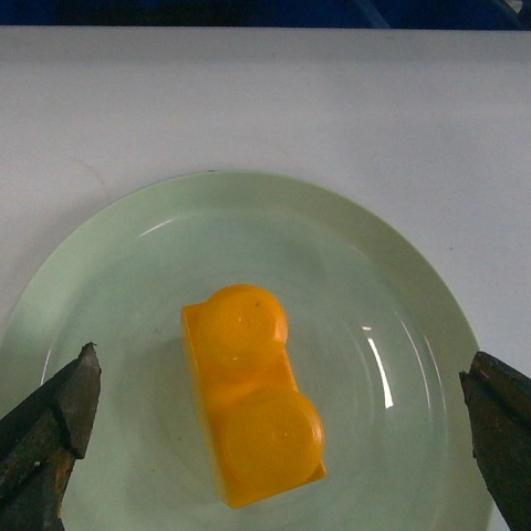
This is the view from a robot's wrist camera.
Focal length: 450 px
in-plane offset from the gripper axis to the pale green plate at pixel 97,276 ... Left by 0.066 m and down by 0.023 m.
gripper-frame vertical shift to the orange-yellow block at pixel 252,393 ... Down by 0.024 m.
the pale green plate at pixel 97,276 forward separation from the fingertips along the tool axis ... 0.083 m.
